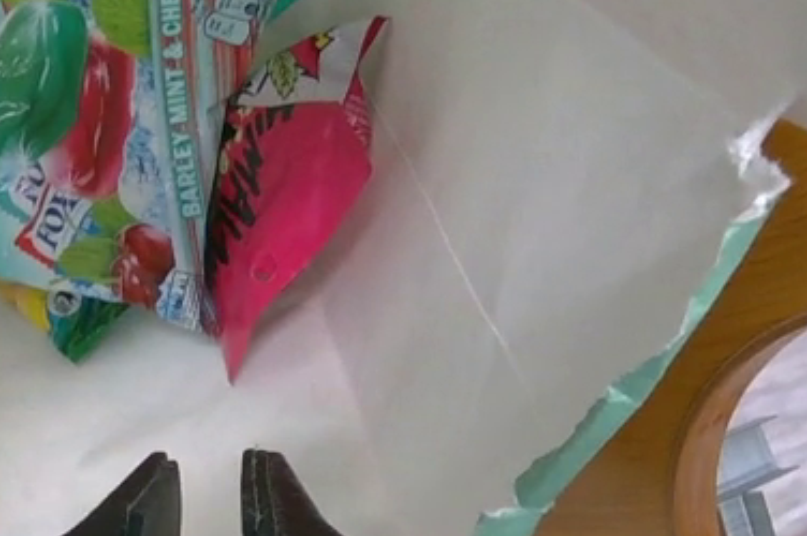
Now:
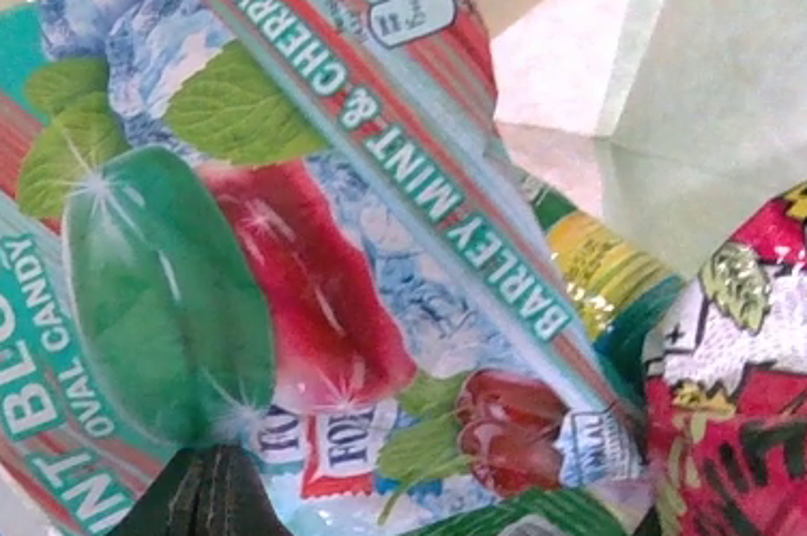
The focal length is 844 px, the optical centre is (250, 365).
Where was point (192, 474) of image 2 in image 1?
on the gripper
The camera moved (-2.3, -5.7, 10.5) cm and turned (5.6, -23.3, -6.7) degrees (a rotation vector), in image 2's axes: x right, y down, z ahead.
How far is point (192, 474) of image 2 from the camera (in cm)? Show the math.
Same point in image 1: it moves with the camera, so can't triangulate
Depth by eye ≈ 13.0 cm
